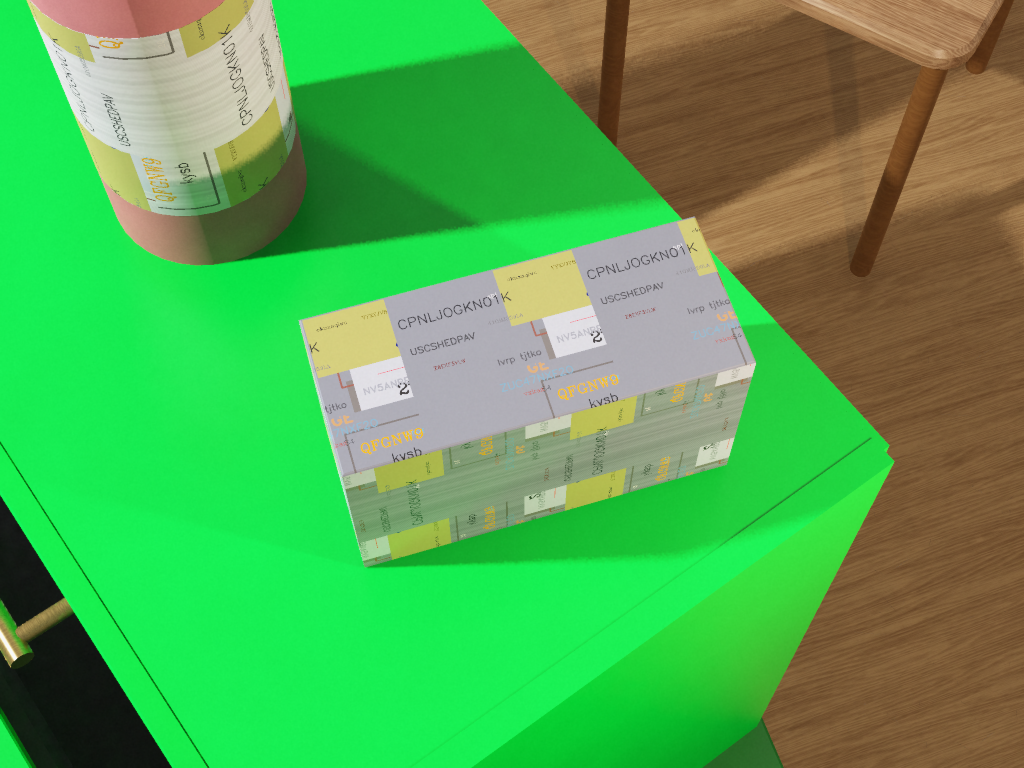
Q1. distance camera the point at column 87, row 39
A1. ~566 millimeters

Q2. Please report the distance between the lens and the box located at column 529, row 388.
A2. ~569 millimeters

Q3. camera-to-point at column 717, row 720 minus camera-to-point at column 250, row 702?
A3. ~293 millimeters

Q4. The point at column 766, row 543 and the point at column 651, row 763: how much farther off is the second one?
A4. ~233 millimeters

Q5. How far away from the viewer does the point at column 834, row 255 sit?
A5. ~2090 millimeters

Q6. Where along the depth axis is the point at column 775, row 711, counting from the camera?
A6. ~1818 millimeters

